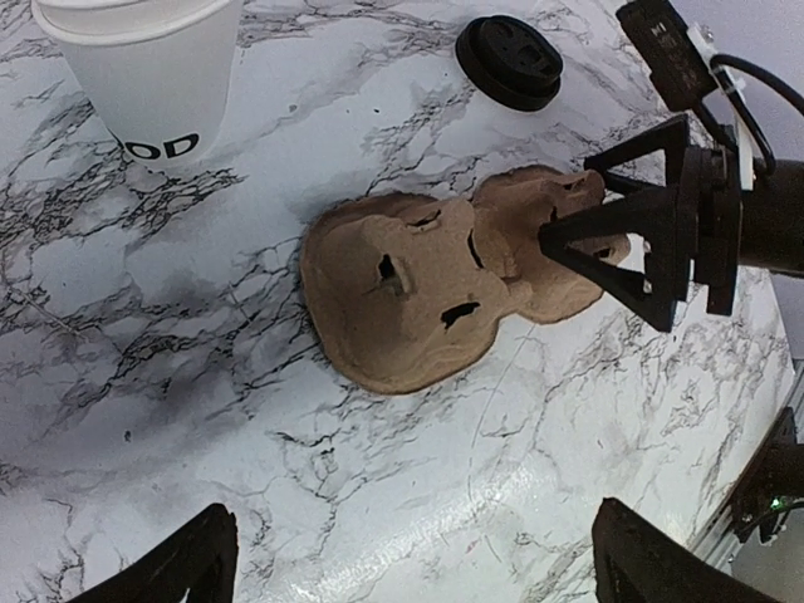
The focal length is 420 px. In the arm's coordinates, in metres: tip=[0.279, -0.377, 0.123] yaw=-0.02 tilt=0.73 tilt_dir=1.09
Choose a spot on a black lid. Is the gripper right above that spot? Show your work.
Black lid: pixel (506, 57)
Going straight down, the gripper lands at: (328, 463)
Gap right in the image ~ 0.111 m
Gap up in the image ~ 0.265 m
Image right, in the arm's axes = (cos(yaw), sin(yaw)) = (cos(-0.02), sin(-0.02)) = (1.000, -0.020)
Image up, in the arm's axes = (-sin(yaw), cos(yaw)) = (0.020, 1.000)
Move = gap right * image right + gap up * image up = 0.111 * (1.000, -0.020) + 0.265 * (0.020, 1.000) = (0.116, 0.263) m
Target = tip + move = (0.279, -0.377) + (0.116, 0.263) = (0.395, -0.114) m
Distance to move = sqrt(0.116**2 + 0.263**2) = 0.287 m
Lined up (within 0.02 m)? 0.287 >= 0.02, so no
